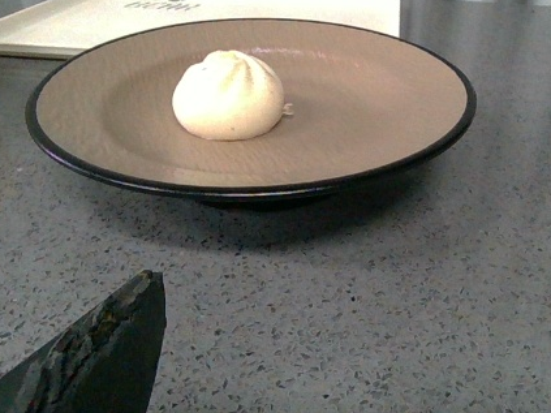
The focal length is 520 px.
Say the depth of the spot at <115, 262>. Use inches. Along the camera's viewing axis, the spot at <115, 262> is 9 in out.
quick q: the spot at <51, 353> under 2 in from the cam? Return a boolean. false
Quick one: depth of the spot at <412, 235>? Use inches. In camera coordinates, the spot at <412, 235> has a depth of 9 in.
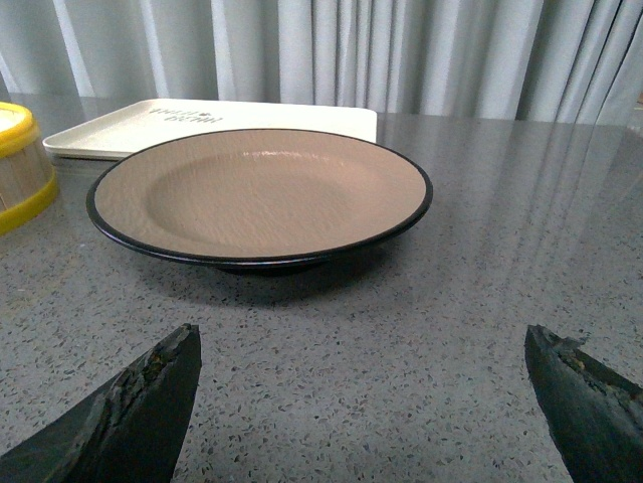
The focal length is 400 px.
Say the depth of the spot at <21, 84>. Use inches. Along the camera's viewing axis, the spot at <21, 84> is 30 in out.
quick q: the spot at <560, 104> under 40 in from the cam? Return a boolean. true
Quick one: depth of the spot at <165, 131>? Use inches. In camera coordinates, the spot at <165, 131> has a depth of 22 in.
